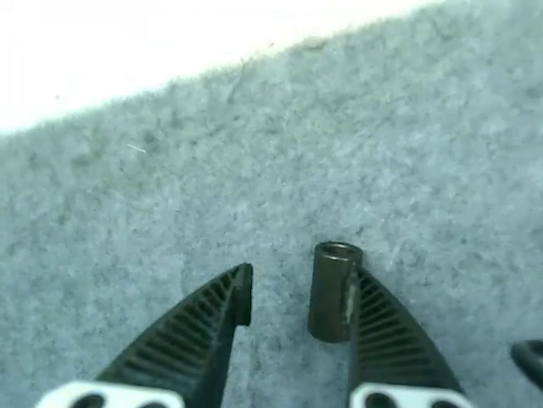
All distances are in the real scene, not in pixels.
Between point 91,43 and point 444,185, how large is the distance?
14.3cm

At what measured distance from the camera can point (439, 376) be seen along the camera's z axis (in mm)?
80

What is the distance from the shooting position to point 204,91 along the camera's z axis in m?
0.14

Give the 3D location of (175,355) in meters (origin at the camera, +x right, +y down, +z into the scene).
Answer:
(-0.021, 0.031, 0.078)

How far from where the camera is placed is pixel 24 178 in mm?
171

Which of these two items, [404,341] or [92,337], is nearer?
[404,341]

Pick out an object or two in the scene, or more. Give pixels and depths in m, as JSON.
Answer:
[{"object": "single sleeve", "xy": [333, 291], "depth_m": 0.134}, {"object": "carpet", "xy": [407, 153], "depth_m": 0.134}]

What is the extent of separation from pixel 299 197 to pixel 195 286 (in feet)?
0.20

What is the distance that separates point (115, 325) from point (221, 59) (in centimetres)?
12.9

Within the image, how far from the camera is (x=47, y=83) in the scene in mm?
157

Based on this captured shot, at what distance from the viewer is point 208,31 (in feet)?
0.45

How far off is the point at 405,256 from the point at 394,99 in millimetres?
57

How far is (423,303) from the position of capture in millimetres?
147

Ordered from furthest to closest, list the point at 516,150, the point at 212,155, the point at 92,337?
1. the point at 92,337
2. the point at 212,155
3. the point at 516,150

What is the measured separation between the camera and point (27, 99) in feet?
0.53

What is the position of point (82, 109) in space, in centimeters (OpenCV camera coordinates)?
(-8.1, -3.9, 15.6)

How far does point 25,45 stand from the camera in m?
0.15

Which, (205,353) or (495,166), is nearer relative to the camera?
(205,353)
